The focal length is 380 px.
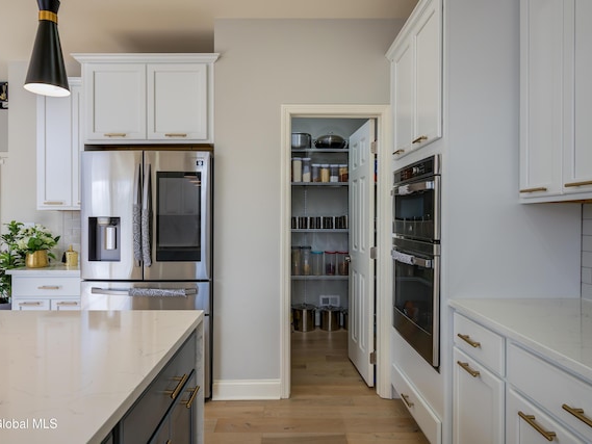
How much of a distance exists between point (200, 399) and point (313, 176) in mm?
3043

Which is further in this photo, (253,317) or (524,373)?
(253,317)

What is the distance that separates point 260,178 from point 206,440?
174cm

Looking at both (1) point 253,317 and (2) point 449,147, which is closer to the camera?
(2) point 449,147

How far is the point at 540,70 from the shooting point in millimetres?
1703

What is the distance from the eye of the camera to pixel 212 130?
279cm

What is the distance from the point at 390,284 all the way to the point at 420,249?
720mm

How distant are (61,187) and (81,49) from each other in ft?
3.96

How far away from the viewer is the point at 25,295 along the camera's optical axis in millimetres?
2882

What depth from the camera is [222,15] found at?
272 cm

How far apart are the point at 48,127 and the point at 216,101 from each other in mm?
1556

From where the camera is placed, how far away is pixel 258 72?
2793mm

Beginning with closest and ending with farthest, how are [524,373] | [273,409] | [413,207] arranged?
1. [524,373]
2. [413,207]
3. [273,409]

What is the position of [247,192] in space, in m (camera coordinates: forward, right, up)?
(2.81, -0.36, 0.22)

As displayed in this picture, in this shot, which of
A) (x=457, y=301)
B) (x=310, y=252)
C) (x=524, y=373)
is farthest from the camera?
(x=310, y=252)

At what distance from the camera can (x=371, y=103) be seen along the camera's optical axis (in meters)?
2.80

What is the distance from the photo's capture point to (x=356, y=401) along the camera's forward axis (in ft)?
9.02

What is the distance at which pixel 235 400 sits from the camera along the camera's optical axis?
2749 millimetres

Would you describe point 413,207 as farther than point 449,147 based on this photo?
Yes

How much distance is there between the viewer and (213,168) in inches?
108

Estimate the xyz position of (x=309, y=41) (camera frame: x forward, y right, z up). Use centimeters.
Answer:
(280, 10, 133)

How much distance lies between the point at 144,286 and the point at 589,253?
2604 mm

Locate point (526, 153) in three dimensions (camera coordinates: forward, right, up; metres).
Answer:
(1.80, 1.06, 0.32)
